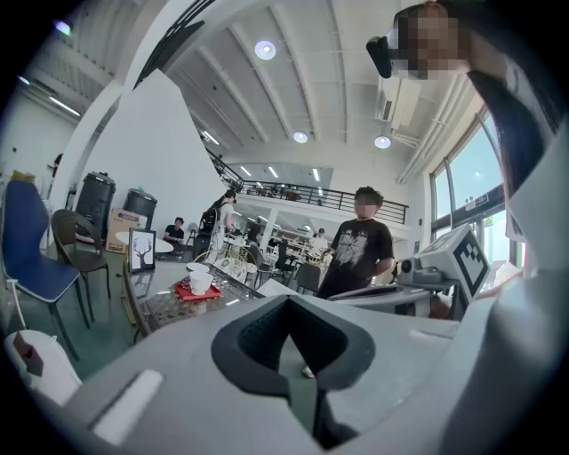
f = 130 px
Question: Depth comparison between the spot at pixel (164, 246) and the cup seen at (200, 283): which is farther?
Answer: The spot at pixel (164, 246)

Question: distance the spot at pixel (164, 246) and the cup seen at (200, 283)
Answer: 0.76 m

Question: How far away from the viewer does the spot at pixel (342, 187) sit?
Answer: 4.85 m

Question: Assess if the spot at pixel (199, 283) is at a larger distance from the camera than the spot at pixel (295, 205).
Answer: No

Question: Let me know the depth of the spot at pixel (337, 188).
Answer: 4.92 m

